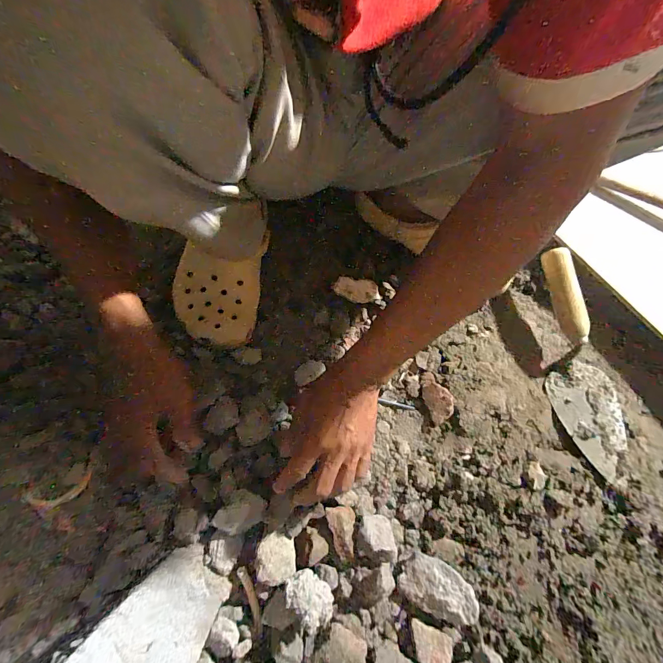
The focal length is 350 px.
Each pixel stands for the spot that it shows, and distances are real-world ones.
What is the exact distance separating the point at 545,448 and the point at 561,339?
161 mm

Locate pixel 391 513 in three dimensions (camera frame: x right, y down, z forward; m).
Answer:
(0.074, 0.223, 0.424)

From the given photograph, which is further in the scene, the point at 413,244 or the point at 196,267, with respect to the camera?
the point at 413,244

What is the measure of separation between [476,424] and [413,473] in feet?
0.341

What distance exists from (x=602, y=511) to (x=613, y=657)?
0.470 ft

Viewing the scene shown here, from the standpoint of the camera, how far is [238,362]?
44.6 cm

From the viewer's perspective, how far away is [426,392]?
465 mm

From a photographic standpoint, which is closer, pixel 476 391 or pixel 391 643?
pixel 391 643

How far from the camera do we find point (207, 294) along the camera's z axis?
0.439 m

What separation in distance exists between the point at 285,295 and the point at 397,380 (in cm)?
19.3

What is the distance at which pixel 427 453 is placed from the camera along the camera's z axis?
0.442 meters

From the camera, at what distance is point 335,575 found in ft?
1.251

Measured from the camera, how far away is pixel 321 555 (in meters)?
0.384

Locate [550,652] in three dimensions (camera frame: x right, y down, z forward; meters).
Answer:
(0.235, 0.345, 0.371)

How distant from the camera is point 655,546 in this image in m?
0.411

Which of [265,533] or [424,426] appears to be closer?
[265,533]

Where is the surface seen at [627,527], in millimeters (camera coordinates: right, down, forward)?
(360, 238, 421)

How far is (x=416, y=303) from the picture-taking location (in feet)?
1.623

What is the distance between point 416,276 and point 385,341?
103 mm

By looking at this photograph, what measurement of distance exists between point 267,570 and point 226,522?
0.217 feet

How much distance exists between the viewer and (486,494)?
0.426 meters
